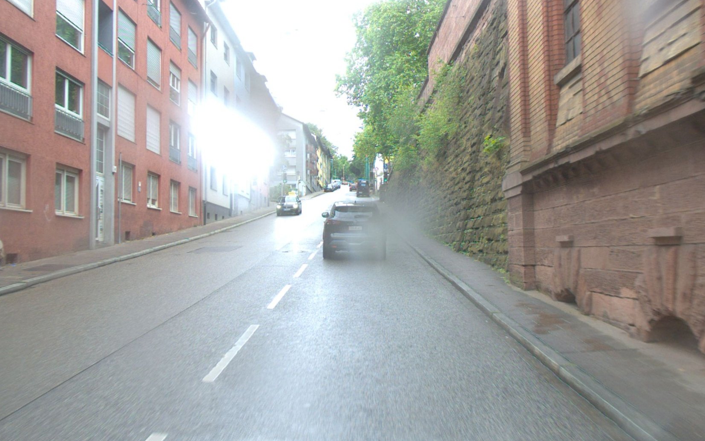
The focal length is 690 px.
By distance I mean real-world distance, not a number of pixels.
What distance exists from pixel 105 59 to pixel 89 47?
1.21 metres

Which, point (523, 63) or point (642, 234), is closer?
point (642, 234)

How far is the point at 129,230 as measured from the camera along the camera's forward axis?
2665 centimetres

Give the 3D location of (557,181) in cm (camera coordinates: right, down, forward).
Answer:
(310, -56, 1036)

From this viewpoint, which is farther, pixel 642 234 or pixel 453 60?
pixel 453 60

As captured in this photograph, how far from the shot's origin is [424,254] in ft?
69.1

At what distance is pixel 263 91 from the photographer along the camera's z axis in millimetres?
61748

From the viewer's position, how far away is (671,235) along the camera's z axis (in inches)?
272

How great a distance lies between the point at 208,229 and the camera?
3649 centimetres

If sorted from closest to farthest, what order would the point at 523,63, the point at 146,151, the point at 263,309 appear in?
the point at 263,309 → the point at 523,63 → the point at 146,151

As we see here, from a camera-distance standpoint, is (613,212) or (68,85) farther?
(68,85)

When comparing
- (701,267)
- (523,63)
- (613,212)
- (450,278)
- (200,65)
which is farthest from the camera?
(200,65)

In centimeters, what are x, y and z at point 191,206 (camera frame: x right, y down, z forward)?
(-868, -73, 3719)

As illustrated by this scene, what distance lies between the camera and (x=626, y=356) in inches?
269

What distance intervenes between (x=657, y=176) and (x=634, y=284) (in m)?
1.37

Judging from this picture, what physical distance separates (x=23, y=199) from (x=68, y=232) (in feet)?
8.39

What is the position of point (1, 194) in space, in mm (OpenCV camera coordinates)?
(-9811, -706, 19356)

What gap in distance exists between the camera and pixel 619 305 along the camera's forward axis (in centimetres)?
835

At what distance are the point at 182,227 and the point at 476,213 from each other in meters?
19.3

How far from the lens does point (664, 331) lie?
6.98m

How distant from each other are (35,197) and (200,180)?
64.9 feet

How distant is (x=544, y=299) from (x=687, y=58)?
4.99 m

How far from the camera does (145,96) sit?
2867cm
